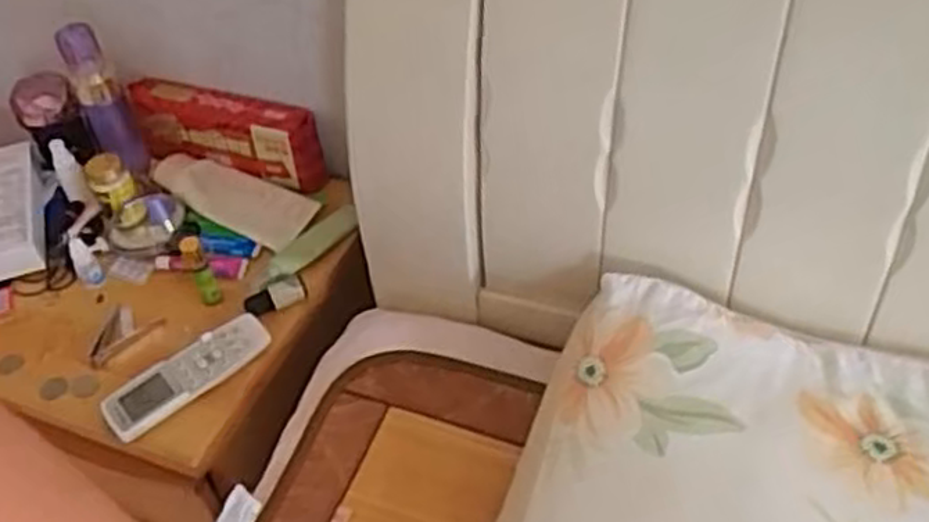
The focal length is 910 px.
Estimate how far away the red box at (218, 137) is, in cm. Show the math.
Edges: (133, 108), (324, 155)
True size parallel to the image plane ~ 21.8 cm
Size in pixels = sqrt((324 - 133)**2 + (155 - 108)**2) = 197 px
Depth = focal length * true size / size in pixels = 910 * 21.8 / 197 = 100.7 cm
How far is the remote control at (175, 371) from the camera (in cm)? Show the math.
Edges: (108, 426), (262, 324)
True size parallel to the image plane ~ 16.8 cm
Size in pixels = sqrt((262 - 108)**2 + (426 - 324)**2) = 185 px
Depth = focal length * true size / size in pixels = 910 * 16.8 / 185 = 82.6 cm
